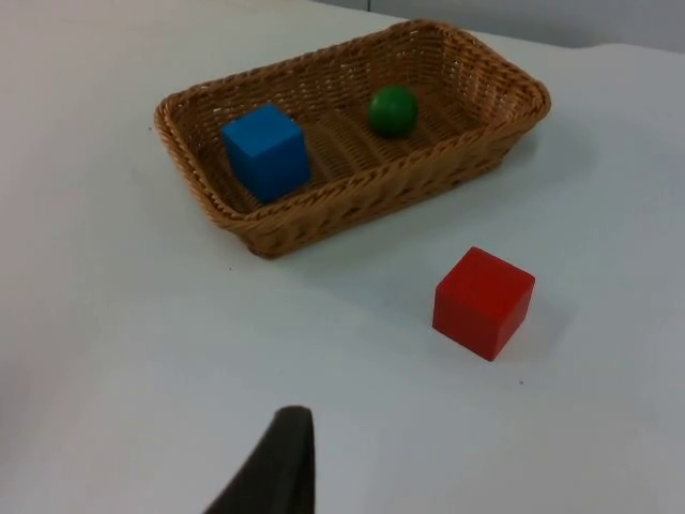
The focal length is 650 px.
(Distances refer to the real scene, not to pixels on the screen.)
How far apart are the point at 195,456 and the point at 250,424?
0.131 feet

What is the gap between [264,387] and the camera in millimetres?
449

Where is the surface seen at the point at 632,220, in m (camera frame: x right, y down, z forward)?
(0.236, -0.045, 0.535)

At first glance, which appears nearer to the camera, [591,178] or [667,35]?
[591,178]

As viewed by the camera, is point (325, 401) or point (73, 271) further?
point (73, 271)

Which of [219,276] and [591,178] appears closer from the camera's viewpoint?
[219,276]

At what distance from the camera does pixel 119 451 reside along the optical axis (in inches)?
16.68

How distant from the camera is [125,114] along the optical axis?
2.166 ft

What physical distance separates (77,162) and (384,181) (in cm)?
30.8

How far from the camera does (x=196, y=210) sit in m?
0.565

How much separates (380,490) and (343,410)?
59 mm

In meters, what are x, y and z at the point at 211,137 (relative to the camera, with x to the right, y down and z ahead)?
(-0.117, -0.125, 0.589)

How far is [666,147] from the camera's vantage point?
591 millimetres

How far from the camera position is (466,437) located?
0.419 metres

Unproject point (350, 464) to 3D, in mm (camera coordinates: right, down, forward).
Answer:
(6, 118, 410)

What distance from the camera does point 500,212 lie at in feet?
1.798

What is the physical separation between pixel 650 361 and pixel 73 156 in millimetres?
522

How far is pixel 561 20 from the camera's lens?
0.719 metres

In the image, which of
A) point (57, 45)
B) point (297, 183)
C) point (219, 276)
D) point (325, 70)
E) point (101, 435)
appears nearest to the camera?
point (101, 435)

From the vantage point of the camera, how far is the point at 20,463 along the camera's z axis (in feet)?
1.382

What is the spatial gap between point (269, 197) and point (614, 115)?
1.121 feet

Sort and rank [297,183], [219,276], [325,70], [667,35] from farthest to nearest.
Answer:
[667,35]
[325,70]
[297,183]
[219,276]

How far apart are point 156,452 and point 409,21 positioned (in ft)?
1.487
